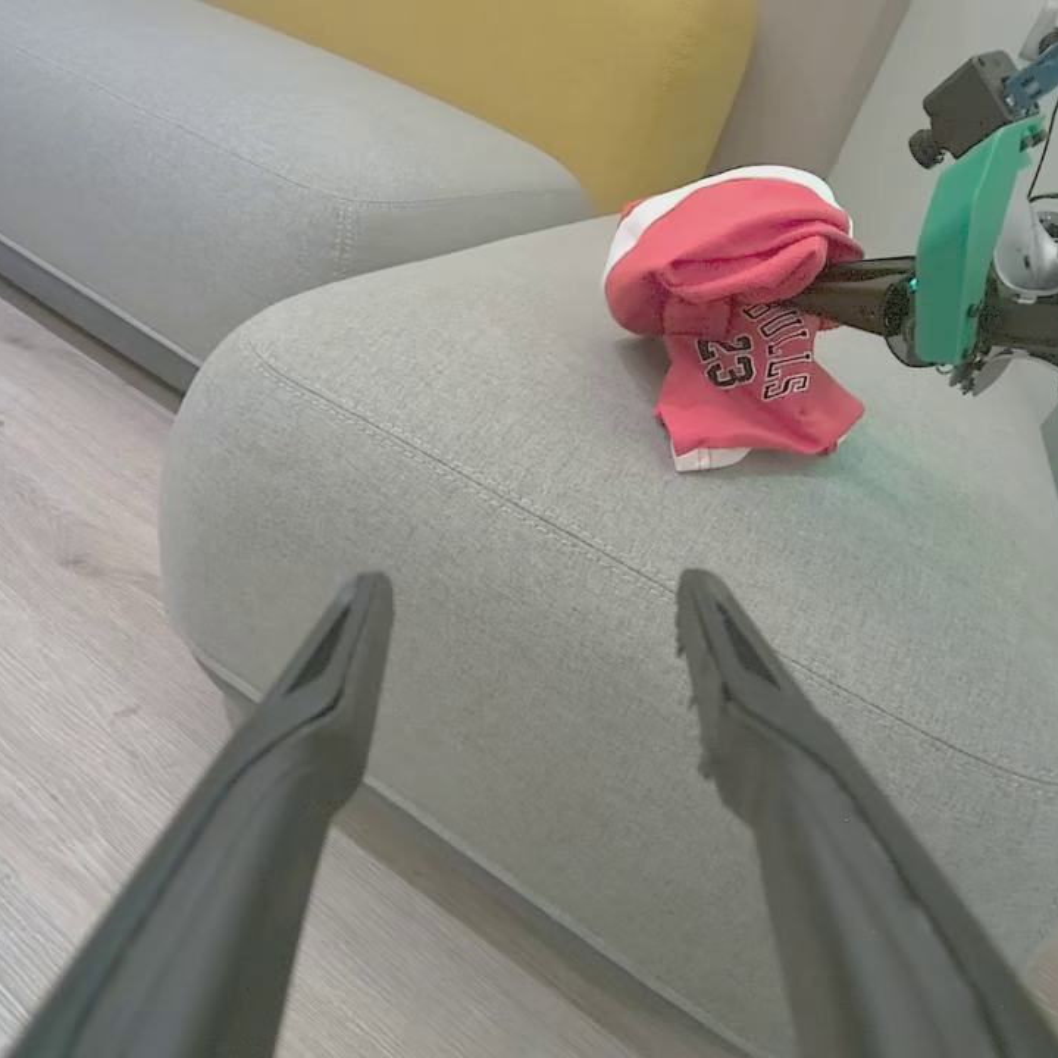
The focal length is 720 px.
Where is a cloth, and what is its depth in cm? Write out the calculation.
Position in the image: (723, 244)
Endpoints: (720, 173), (756, 447)
Size in pixels = √((756 − 720)² + (447 − 173)²) = 276 px
True size ≈ 15.0 cm
Depth = focal length × true size / size in pixels = 720 × 15.0 / 276 = 39.1 cm
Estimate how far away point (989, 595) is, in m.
0.369
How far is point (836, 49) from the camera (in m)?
1.126
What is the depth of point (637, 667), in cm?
33.4
